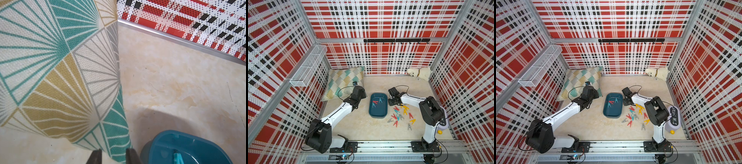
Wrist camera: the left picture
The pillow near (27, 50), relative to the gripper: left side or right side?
Left.
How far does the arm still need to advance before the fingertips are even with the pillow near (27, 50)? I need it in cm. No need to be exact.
6 cm.
